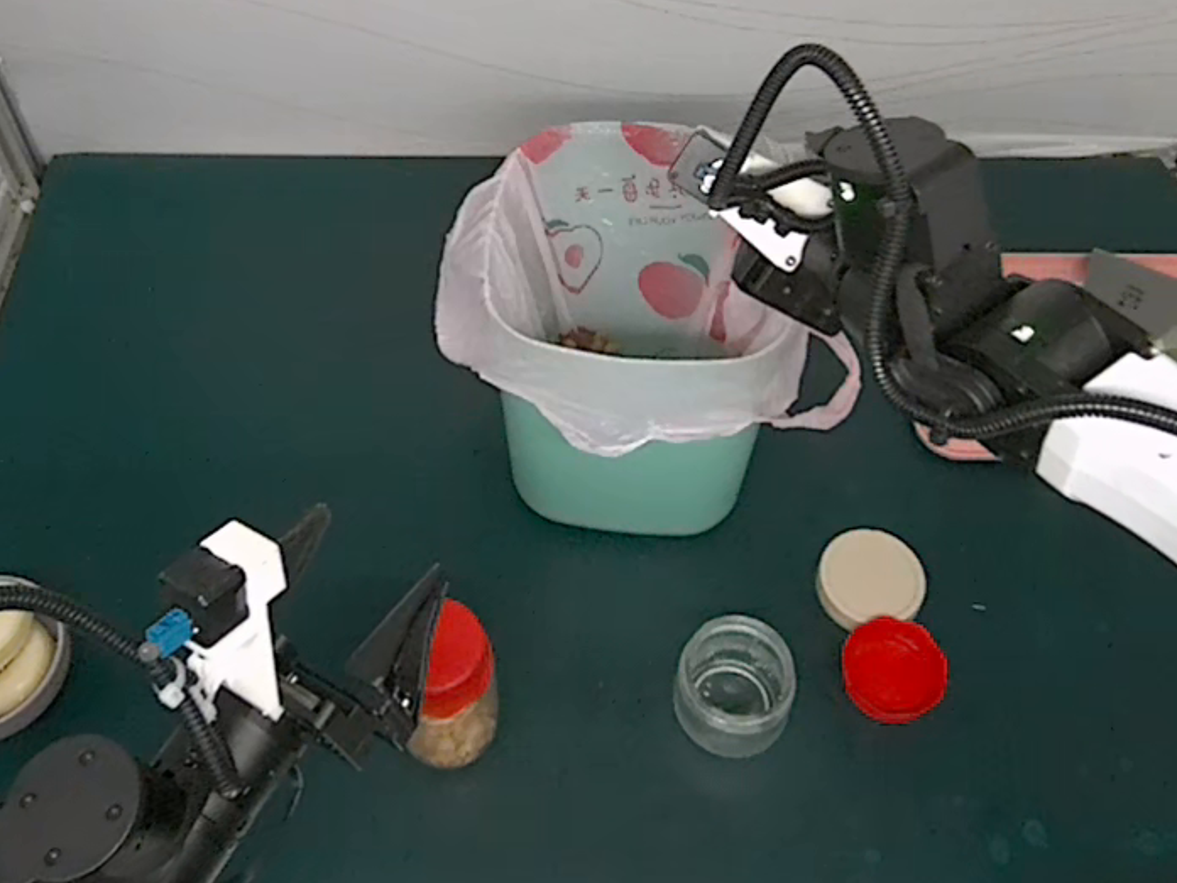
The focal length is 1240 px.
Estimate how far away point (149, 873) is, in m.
0.519
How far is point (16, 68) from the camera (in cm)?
117.5
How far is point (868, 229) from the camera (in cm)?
58.1
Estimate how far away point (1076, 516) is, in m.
0.555
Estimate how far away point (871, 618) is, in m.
0.909
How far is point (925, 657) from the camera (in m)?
0.899
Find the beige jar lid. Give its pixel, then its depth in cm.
(868, 572), 94.2 cm
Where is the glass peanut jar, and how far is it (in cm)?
(736, 677), 90.4 cm
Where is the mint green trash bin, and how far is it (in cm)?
(694, 482), 93.3 cm
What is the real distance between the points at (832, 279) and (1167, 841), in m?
0.490
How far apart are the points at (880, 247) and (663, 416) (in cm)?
26.2
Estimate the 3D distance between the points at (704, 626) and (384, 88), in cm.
61.8
